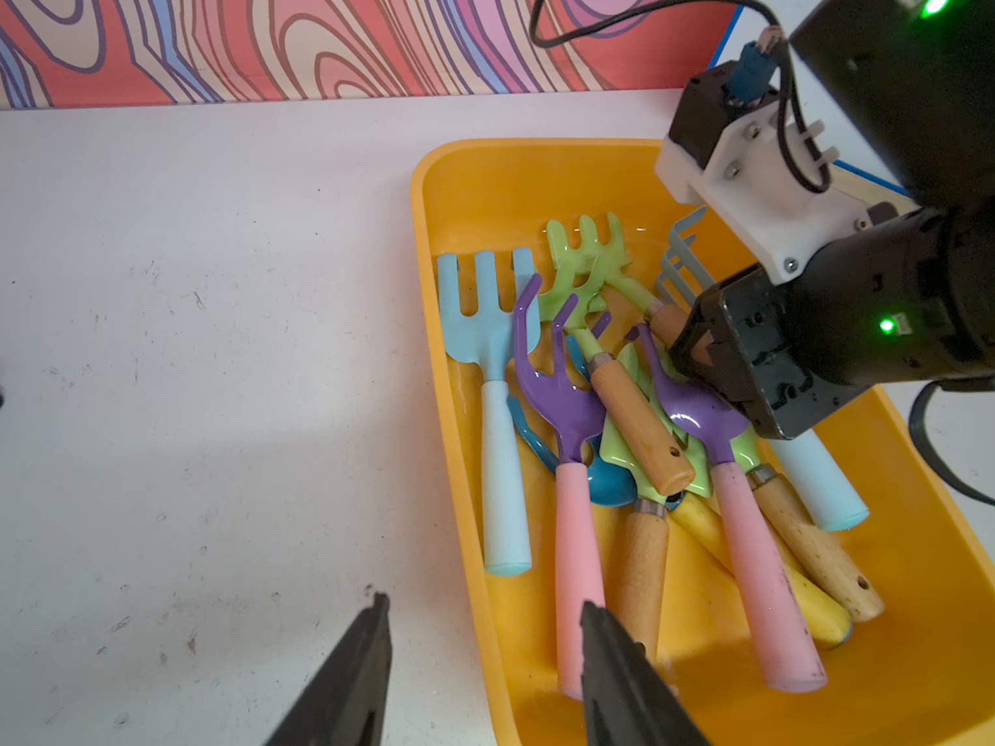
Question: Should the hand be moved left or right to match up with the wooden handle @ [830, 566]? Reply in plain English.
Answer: Relative to the end effector, the wooden handle @ [830, 566] falls on the right.

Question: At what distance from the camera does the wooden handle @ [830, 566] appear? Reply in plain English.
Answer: The distance from the camera to the wooden handle @ [830, 566] is 24.7 cm.

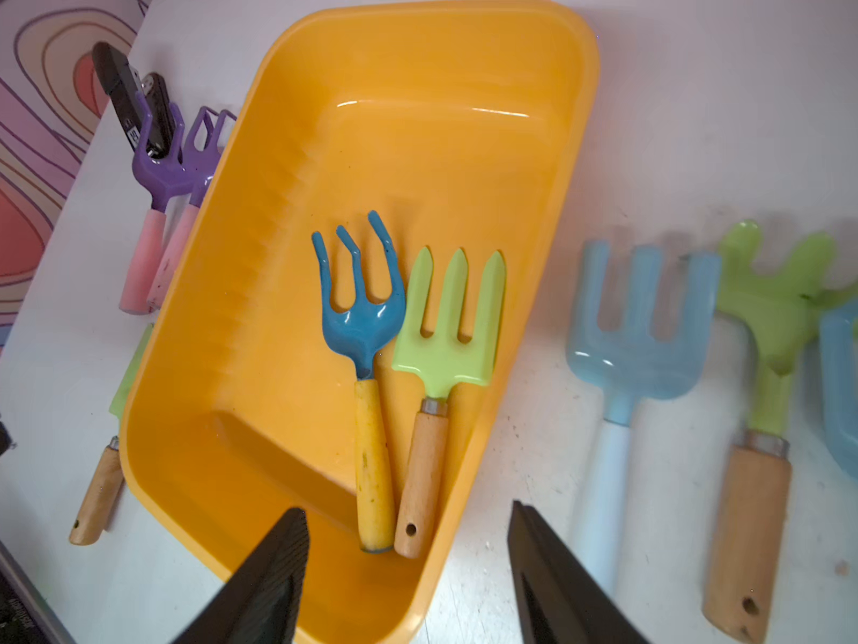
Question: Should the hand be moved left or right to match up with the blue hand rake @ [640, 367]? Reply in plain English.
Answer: Relative to the end effector, the blue hand rake @ [640, 367] falls on the right.

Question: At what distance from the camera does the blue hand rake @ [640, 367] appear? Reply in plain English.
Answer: The distance from the camera to the blue hand rake @ [640, 367] is 19.2 cm.

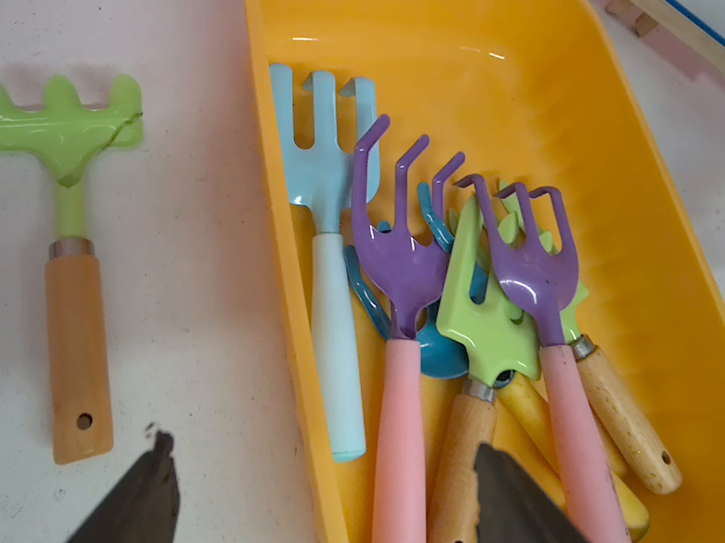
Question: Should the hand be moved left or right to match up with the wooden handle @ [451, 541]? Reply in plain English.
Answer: Relative to the end effector, the wooden handle @ [451, 541] falls on the right.

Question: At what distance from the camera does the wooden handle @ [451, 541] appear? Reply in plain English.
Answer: The distance from the camera to the wooden handle @ [451, 541] is 22.6 cm.

